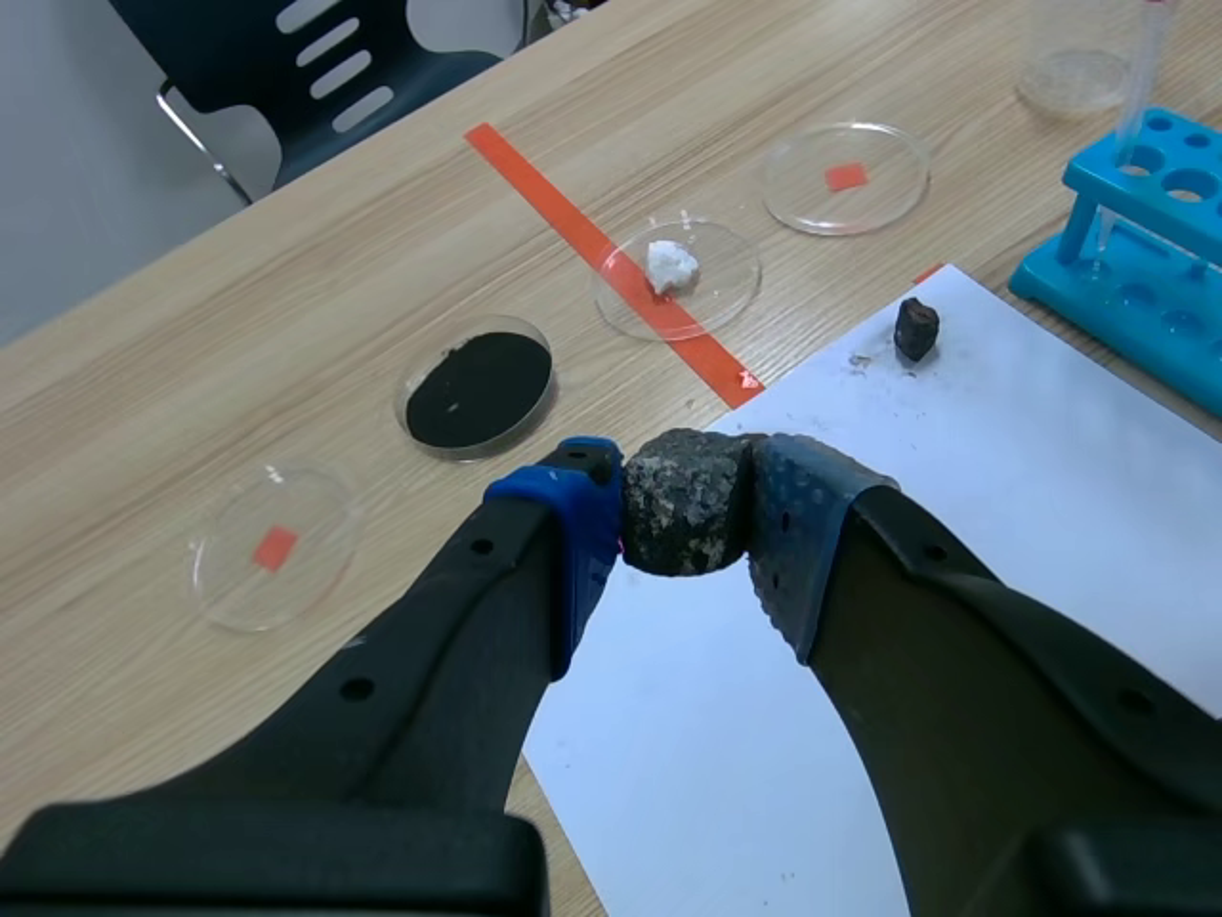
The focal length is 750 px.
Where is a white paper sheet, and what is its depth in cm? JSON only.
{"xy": [993, 480], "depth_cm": 31.2}
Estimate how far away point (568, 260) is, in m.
0.443
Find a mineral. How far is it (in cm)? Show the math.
Location: (678, 493)
Edges: (678, 575), (694, 431)
Size in pixels = √((694 − 678)² + (575 − 431)²) = 145 px
Actual size ≈ 2.8 cm
Depth = focal length × actual size ÷ size in pixels = 750 × 2.8 ÷ 145 = 14.5 cm
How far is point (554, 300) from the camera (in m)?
0.428
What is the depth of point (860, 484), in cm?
11.5
